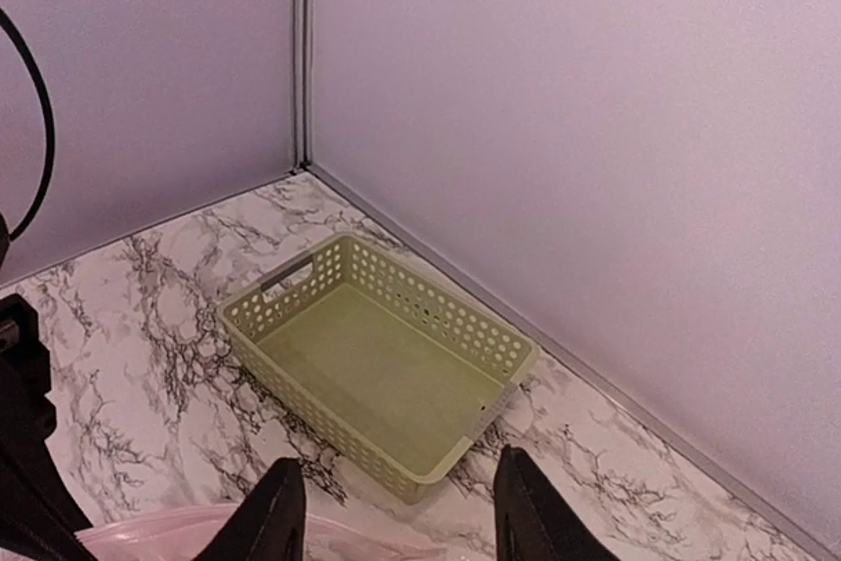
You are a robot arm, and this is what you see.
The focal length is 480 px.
Query: What is the separation between the fingertips and the bag at [122, 547]? [centimeters] Return JSON.
Result: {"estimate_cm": 9.6}
